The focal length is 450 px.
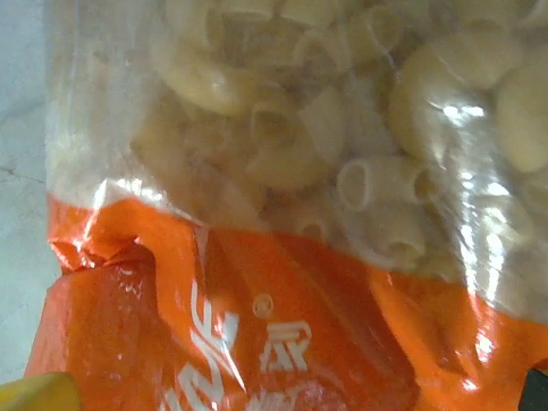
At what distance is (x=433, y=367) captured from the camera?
94 millimetres

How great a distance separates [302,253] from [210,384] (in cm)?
3.7

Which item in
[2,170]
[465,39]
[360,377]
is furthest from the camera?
[2,170]

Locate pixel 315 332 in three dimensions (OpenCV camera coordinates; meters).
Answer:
(0.009, 0.026, 0.090)

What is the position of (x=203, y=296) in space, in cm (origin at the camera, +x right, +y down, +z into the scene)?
(-1.4, 1.8, 8.8)

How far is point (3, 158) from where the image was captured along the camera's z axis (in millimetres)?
169

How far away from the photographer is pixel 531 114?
0.07 metres

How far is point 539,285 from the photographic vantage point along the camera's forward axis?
0.08 m

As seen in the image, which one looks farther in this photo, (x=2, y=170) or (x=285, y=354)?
(x=2, y=170)

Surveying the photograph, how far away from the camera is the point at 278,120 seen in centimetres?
8.1

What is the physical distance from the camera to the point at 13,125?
0.542 ft

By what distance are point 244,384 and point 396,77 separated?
0.07m

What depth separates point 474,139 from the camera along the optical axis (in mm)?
76

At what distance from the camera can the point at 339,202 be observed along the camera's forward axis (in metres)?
0.08

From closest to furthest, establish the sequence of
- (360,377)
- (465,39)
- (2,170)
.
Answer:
(465,39) → (360,377) → (2,170)

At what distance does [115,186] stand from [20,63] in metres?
0.10

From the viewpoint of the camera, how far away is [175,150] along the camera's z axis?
0.09 m

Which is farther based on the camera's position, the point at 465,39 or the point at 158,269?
the point at 158,269

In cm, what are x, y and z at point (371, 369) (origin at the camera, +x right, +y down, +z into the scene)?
(2.2, 3.7, 9.9)

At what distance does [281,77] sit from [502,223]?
0.05 m

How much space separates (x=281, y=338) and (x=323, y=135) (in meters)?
0.04
